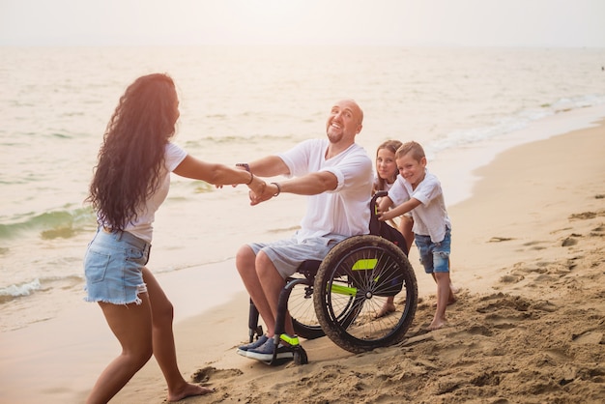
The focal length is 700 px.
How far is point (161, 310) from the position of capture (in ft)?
12.4

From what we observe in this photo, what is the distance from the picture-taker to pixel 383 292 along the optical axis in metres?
4.28

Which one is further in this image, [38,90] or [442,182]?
[38,90]

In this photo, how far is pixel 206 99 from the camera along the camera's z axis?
31.8m

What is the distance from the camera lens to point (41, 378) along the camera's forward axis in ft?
14.9

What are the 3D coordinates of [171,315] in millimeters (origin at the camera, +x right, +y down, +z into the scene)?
(-716, 621, 3809)

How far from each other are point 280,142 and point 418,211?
1438 centimetres

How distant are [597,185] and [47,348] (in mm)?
7014

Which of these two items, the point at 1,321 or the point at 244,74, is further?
the point at 244,74

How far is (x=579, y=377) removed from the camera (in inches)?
128

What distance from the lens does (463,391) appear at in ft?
10.7

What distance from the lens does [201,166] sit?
3533mm

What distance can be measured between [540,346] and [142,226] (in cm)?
217

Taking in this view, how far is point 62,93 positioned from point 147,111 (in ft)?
98.4

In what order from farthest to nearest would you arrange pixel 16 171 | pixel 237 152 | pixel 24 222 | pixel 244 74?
1. pixel 244 74
2. pixel 237 152
3. pixel 16 171
4. pixel 24 222

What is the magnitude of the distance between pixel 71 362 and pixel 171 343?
4.45 ft

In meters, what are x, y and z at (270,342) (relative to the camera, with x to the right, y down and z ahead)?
(-0.19, 0.82, 4.07)

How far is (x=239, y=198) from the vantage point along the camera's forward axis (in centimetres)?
1101

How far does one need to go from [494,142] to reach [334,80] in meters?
30.6

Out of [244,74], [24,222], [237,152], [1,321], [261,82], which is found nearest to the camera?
[1,321]

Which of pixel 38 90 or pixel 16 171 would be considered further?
pixel 38 90

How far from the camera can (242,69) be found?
61.0 m

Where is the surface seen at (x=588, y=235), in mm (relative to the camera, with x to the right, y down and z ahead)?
(2569, 300, 6262)
